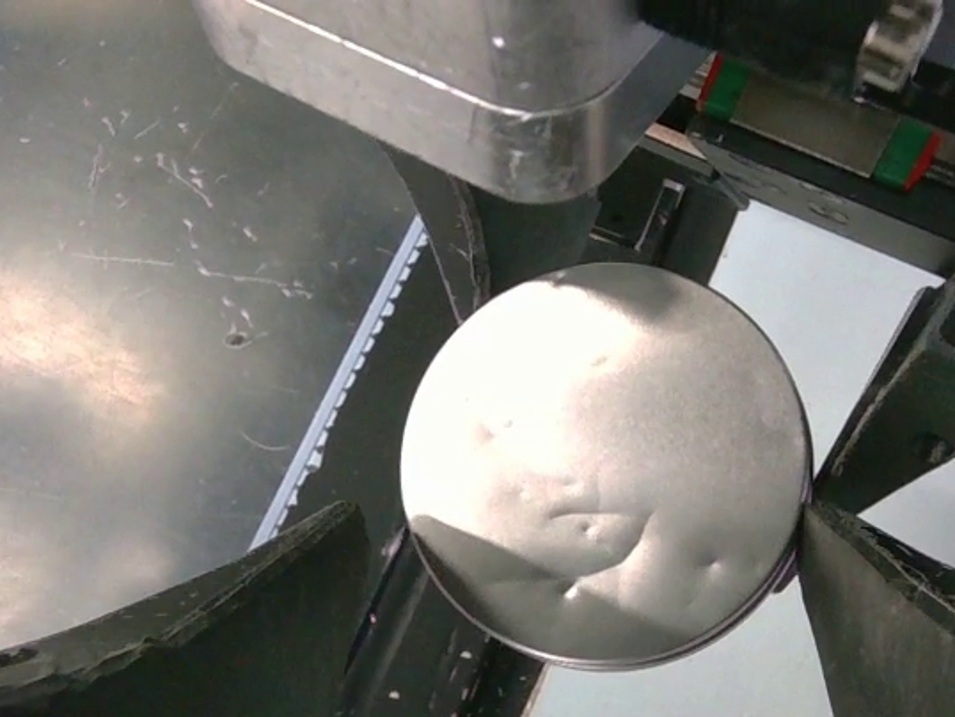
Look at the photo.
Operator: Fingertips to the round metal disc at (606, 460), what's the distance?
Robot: 1.3 centimetres
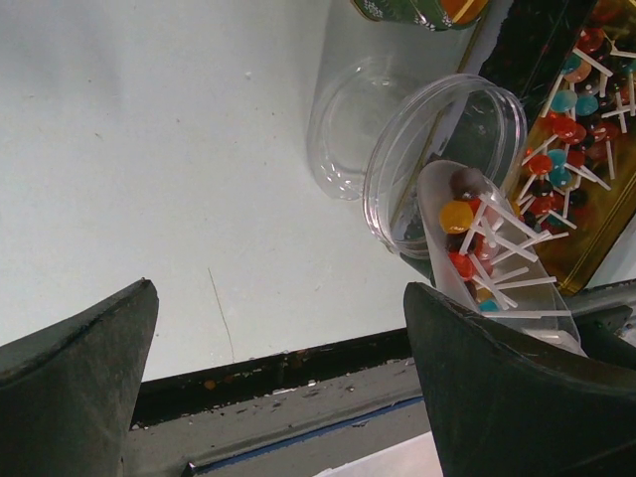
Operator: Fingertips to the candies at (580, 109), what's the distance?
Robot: 26.7 centimetres
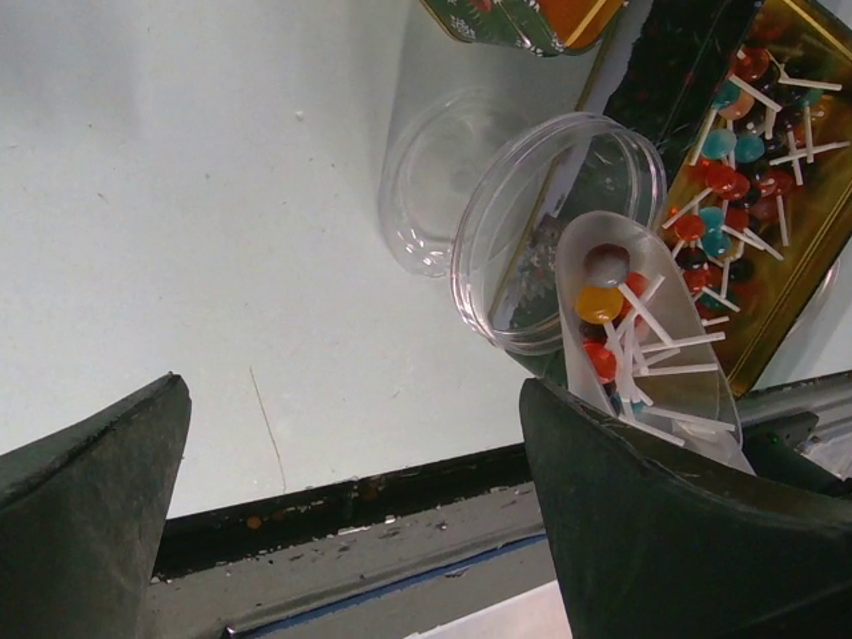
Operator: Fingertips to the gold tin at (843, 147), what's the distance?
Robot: 31.3 centimetres
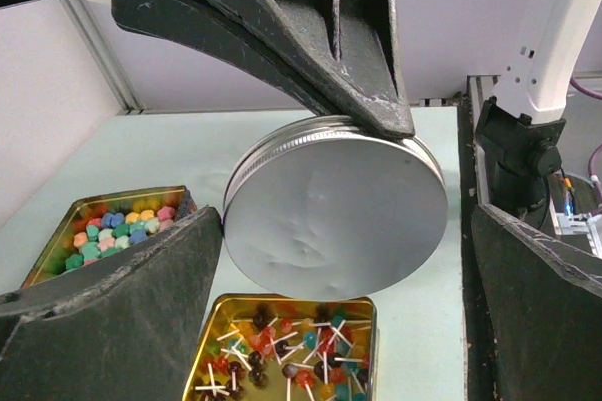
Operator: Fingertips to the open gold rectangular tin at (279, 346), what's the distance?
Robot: 35.0 centimetres
